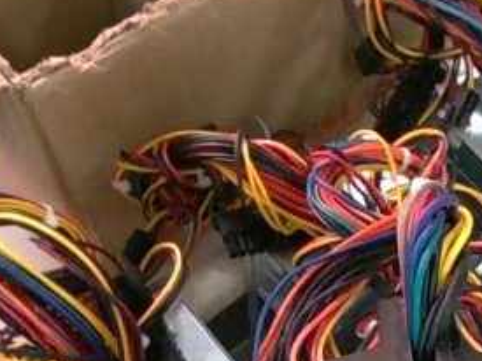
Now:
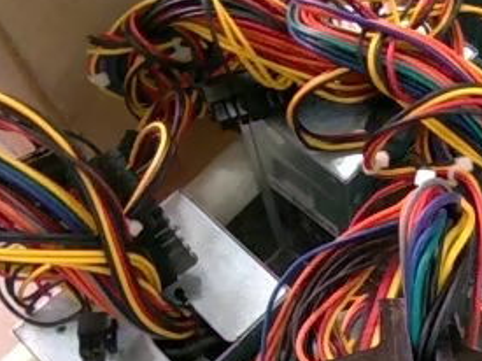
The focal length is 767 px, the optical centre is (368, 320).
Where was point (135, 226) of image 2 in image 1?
[144, 340]
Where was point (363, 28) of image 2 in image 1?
[368, 201]
